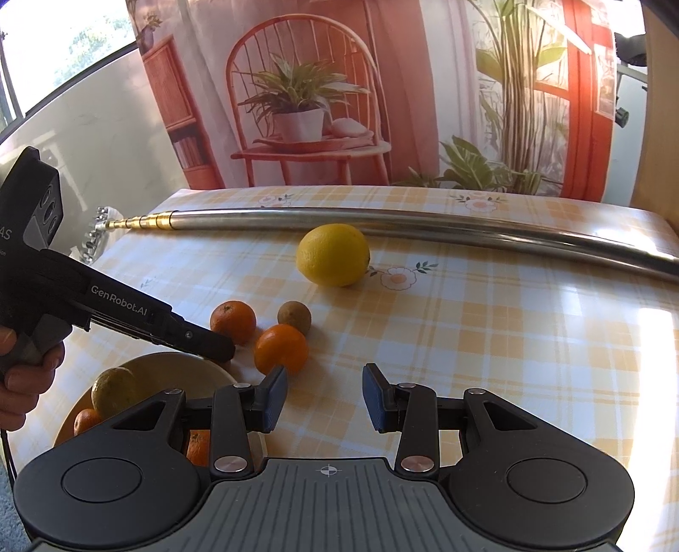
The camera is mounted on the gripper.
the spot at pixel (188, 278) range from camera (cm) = 33.9
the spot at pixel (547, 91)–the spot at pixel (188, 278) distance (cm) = 67.1
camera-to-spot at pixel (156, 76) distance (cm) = 69.8
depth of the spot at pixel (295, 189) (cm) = 46.2
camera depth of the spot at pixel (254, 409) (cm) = 9.5
